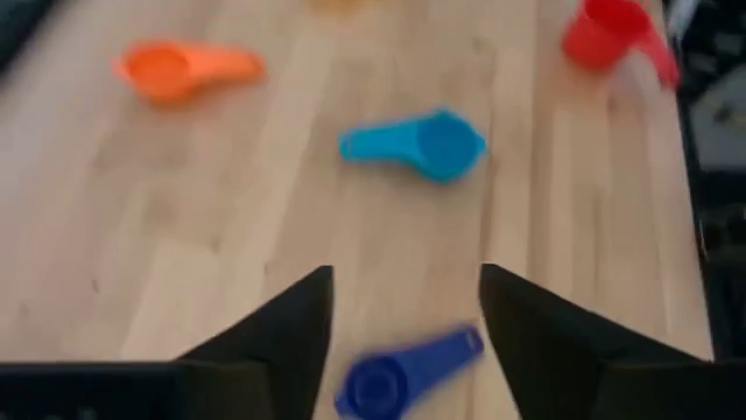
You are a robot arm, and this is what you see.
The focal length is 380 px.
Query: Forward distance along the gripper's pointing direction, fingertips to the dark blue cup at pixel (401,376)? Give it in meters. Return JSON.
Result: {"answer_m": 0.129}
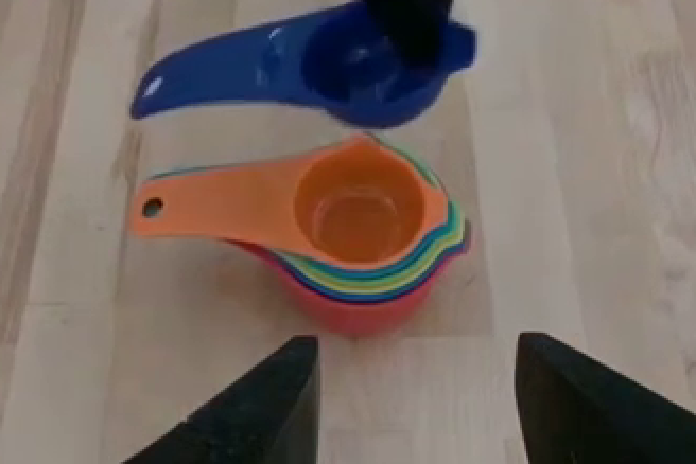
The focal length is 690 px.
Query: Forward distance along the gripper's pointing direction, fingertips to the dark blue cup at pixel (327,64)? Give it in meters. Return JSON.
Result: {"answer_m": 0.149}
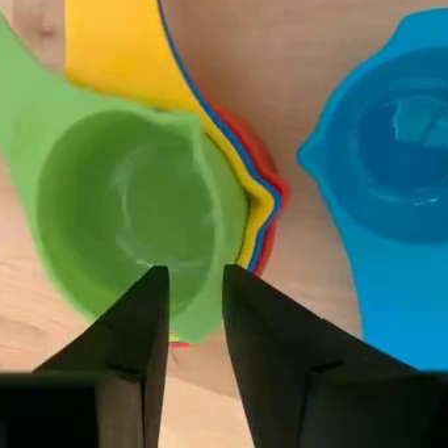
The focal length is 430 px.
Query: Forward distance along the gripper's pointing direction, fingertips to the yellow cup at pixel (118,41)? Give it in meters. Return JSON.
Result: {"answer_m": 0.046}
